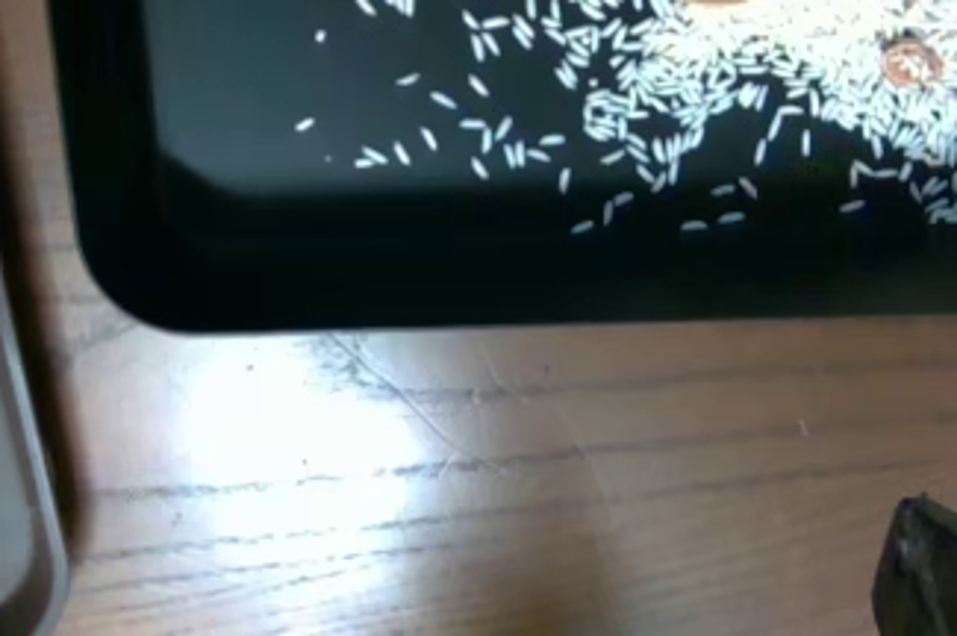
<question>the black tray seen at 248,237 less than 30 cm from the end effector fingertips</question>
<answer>yes</answer>
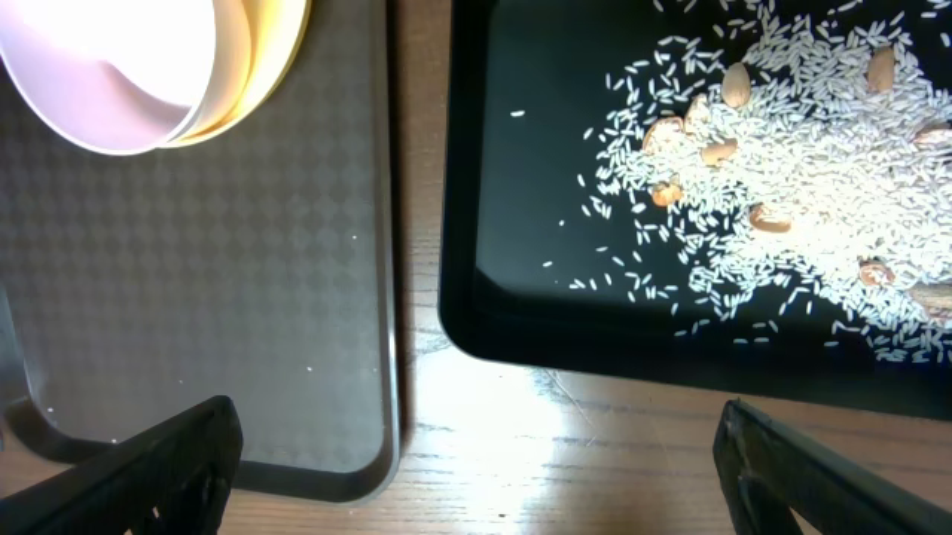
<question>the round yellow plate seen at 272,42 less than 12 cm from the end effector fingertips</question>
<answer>no</answer>
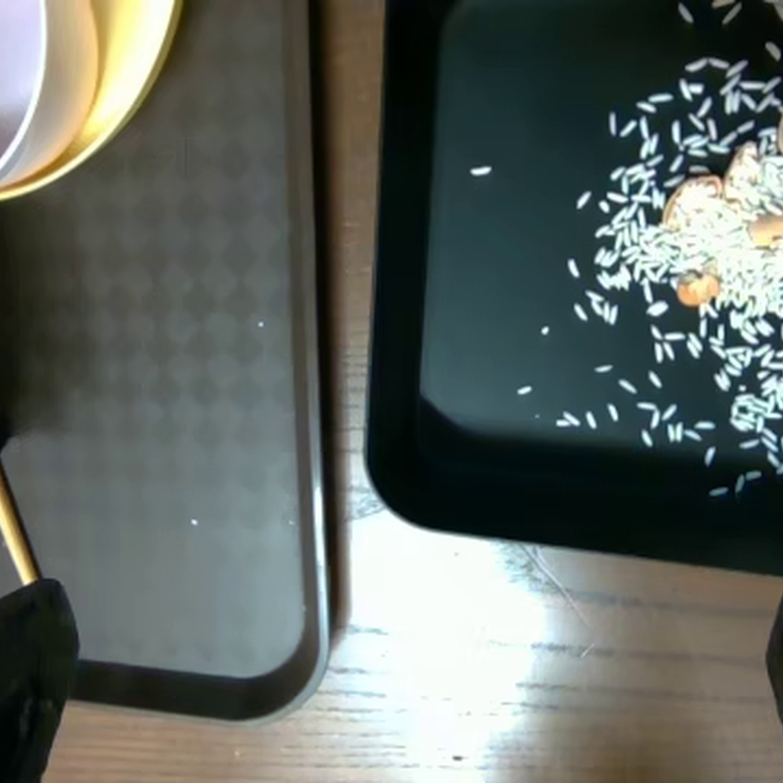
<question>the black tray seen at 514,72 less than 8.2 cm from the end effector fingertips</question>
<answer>no</answer>
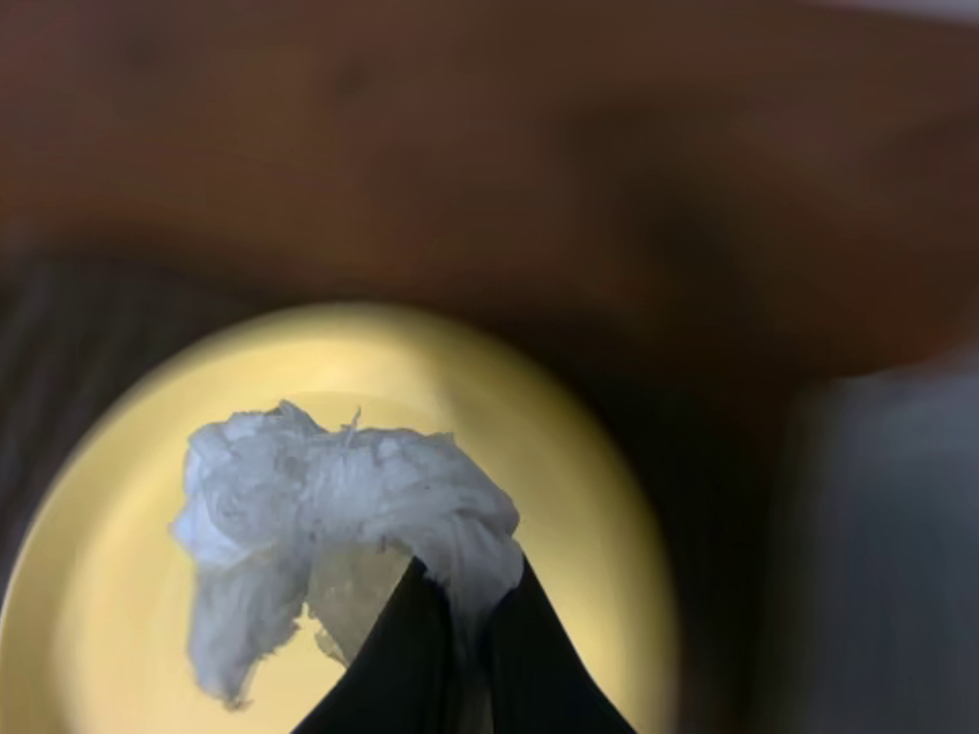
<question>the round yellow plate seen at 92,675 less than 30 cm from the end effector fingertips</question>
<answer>yes</answer>
